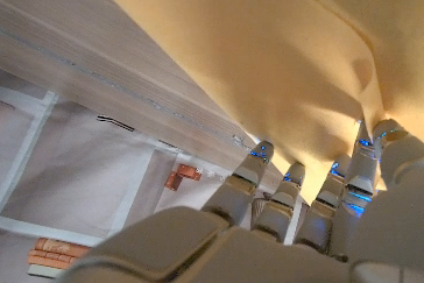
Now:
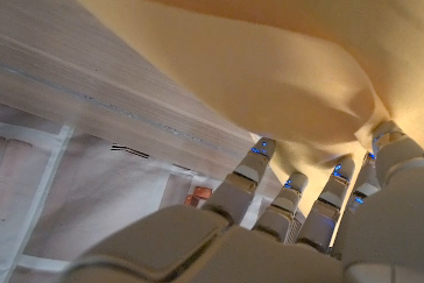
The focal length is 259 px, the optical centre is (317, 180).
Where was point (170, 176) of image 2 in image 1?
[155, 151]
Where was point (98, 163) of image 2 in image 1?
[82, 132]
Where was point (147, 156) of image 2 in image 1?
[132, 130]
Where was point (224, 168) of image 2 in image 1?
[208, 148]
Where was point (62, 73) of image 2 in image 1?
[44, 36]
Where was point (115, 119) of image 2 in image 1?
[99, 88]
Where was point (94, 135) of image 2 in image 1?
[80, 104]
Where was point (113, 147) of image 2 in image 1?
[99, 117]
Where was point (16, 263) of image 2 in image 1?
out of view
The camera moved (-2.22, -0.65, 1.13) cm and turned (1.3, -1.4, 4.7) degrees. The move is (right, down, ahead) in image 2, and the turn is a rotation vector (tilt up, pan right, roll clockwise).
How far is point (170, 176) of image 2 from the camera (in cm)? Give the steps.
Same point in image 1: (155, 151)
Lens distortion: small
Without the rotation = (155, 151) rotated by (-1.3, 1.4, -4.7) degrees = (162, 170)
Disparity in x = 162 - 170 = -8 px, too small to triangulate
Estimated depth ~ 49.2 cm
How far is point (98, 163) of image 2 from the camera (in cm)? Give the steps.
Same point in image 1: (82, 132)
Lens distortion: small
Without the rotation = (82, 132) rotated by (-1.3, 1.4, -4.7) degrees = (91, 158)
Disparity in x = 91 - 98 = -7 px, too small to triangulate
Estimated depth ~ 45.7 cm
